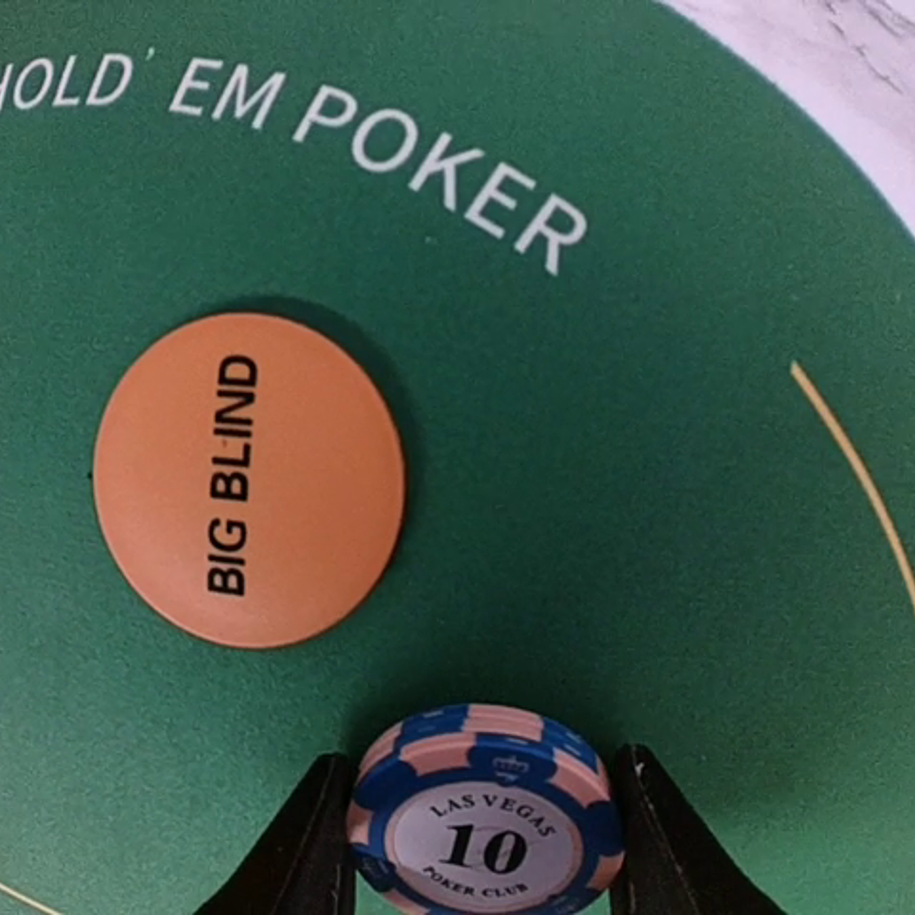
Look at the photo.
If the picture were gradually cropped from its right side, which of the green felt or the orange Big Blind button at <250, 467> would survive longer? the orange Big Blind button
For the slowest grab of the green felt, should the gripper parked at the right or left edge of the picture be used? left
